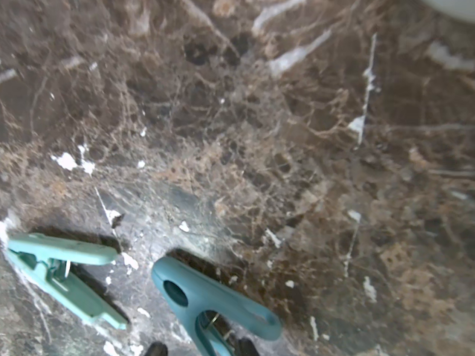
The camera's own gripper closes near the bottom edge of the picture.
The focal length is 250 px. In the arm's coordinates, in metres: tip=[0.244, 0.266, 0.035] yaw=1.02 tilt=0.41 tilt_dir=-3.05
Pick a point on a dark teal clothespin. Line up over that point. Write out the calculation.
Dark teal clothespin: at (211, 300)
Spot straight below the gripper: (210, 331)
Offset right in the picture ≈ 0.001 m
Offset up in the picture ≈ 0.016 m
Picture right, in the arm's axes = (cos(yaw), sin(yaw)) = (cos(1.02), sin(1.02)) = (0.523, 0.852)
Picture up, in the arm's axes = (-sin(yaw), cos(yaw)) = (-0.852, 0.523)
Move = offset right × picture right + offset up × picture up = 0.001 × (0.523, 0.852) + 0.016 × (-0.852, 0.523) = (-0.013, 0.009) m
New position = tip + move = (0.244, 0.266) + (-0.013, 0.009) = (0.231, 0.275) m
Distance to move = √((-0.013)² + 0.009²) = 0.016 m
Lined up already (within 0.02 m)? 0.016 < 0.02, so yes
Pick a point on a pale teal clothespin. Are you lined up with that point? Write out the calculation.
Pale teal clothespin: at (62, 276)
Spot straight below the gripper: (210, 331)
Offset right in the picture ≈ -0.077 m
Offset up in the picture ≈ 0.015 m
Picture right, in the arm's axes = (cos(yaw), sin(yaw)) = (cos(1.02), sin(1.02)) = (0.523, 0.852)
Picture up, in the arm's axes = (-sin(yaw), cos(yaw)) = (-0.852, 0.523)
Move = offset right × picture right + offset up × picture up = -0.077 × (0.523, 0.852) + 0.015 × (-0.852, 0.523) = (-0.053, -0.058) m
New position = tip + move = (0.244, 0.266) + (-0.053, -0.058) = (0.191, 0.208) m
Distance to move = √((-0.053)² + (-0.058)²) = 0.079 m
Lined up (within 0.02 m)? 0.079 ≥ 0.02, so no
